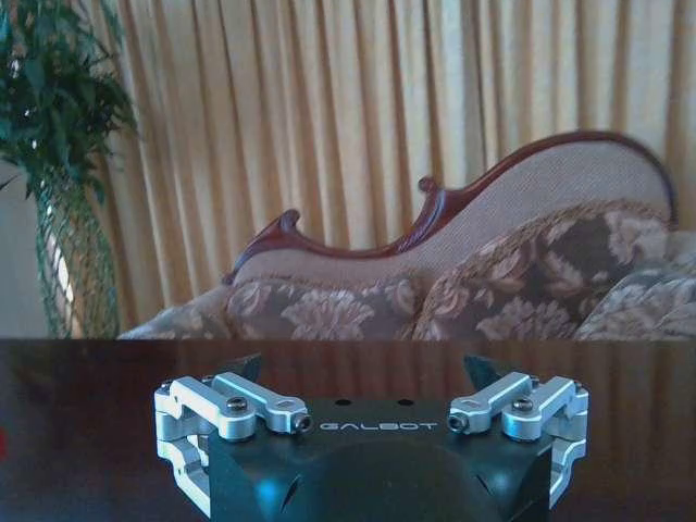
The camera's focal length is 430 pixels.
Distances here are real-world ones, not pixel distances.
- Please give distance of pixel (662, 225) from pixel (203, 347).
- That's roughly 4.2 feet.
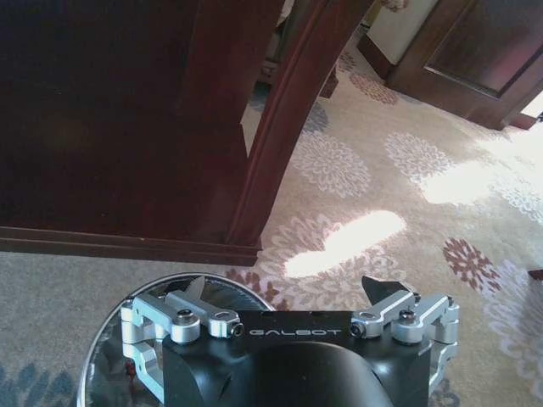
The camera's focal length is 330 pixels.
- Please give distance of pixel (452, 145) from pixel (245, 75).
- That's roughly 4.2 feet.
